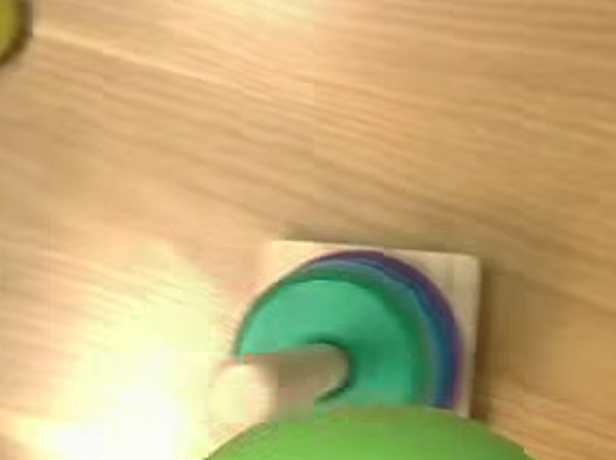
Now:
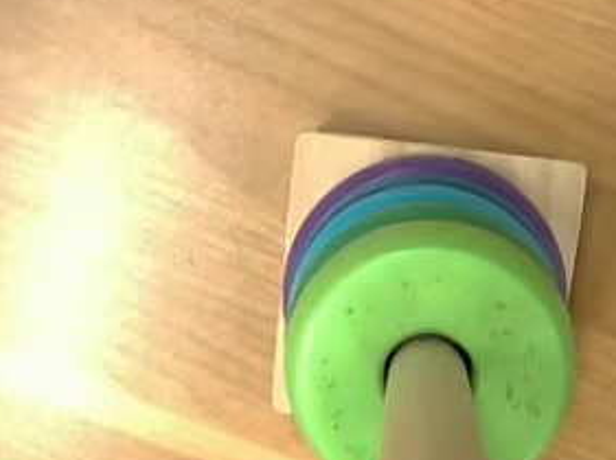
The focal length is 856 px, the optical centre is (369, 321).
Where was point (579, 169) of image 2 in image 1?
[474, 259]
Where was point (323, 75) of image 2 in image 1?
[283, 201]
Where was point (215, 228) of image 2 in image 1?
[205, 318]
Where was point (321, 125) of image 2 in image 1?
[280, 237]
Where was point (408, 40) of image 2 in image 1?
[344, 172]
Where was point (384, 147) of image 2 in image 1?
[324, 247]
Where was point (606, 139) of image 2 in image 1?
[498, 234]
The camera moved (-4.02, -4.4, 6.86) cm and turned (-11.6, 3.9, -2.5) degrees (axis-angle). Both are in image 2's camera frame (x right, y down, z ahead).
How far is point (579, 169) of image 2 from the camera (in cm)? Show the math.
Same point in image 1: (474, 259)
Lens distortion: small
Without the rotation = (474, 259) rotated by (11.6, -3.9, 2.5) degrees = (424, 84)
Disparity in x = 424 - 579 = -155 px
Pixels from centre = 424 - 369 = 55 px
Depth = (focal length * move right - pixels from centre * move ahead) / disparity = (856 * (-4.02) - 55 * 6.86) / (-155) = (-3441.12 - 377.3) / (-155) = -3818.42 / (-155) = 24.6 cm
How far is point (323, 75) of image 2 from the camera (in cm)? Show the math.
Same point in image 1: (283, 201)
Lens distortion: small
Without the rotation = (283, 201) rotated by (11.6, -3.9, 2.5) degrees = (227, 9)
Disparity in x = 227 - 323 = -96 px
Pixels from centre = 227 - 369 = -142 px
Depth = (focal length * move right - pixels from centre * move ahead) / disparity = (856 * (-4.02) - (-142) * 6.86) / (-96) = (-3441.12 - (-974.12)) / (-96) = -2467 / (-96) = 25.7 cm
